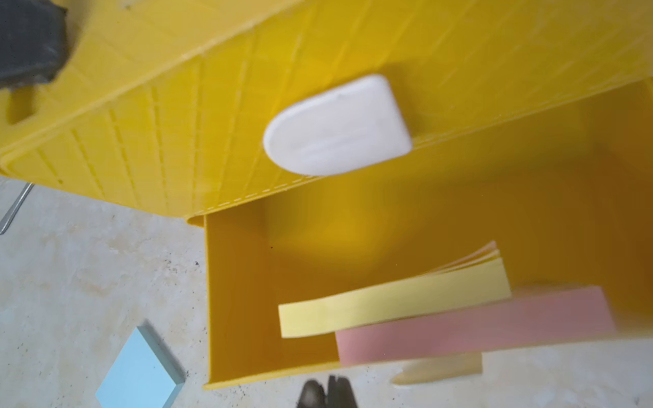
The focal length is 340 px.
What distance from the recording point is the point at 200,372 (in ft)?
1.051

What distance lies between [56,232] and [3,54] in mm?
473

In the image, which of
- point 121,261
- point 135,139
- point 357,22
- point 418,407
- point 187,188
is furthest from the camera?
point 121,261

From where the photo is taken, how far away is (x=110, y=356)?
372 mm

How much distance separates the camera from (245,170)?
0.381 feet

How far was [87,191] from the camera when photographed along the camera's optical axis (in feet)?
0.364

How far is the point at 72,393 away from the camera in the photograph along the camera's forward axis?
0.383 meters

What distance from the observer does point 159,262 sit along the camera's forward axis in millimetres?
370

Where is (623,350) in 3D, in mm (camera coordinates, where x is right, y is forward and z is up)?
(173, 203, -78)

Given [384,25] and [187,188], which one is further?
[187,188]

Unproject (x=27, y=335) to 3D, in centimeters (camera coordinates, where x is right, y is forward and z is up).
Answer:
(-37.4, 43.8, -15.2)

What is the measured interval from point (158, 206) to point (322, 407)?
92mm

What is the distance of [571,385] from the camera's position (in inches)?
8.23

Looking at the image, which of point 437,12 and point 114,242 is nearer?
point 437,12

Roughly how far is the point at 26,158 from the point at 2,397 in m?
0.523

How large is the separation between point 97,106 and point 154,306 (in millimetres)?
331

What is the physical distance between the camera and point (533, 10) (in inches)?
2.69

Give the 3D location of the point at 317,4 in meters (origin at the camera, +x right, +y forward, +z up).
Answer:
(-0.002, 0.062, 0.034)

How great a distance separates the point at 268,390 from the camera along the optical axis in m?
0.288

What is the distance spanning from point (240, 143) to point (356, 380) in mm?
216

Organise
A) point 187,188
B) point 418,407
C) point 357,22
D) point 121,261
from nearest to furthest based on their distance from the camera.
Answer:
point 357,22
point 187,188
point 418,407
point 121,261

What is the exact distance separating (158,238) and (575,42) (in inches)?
15.39
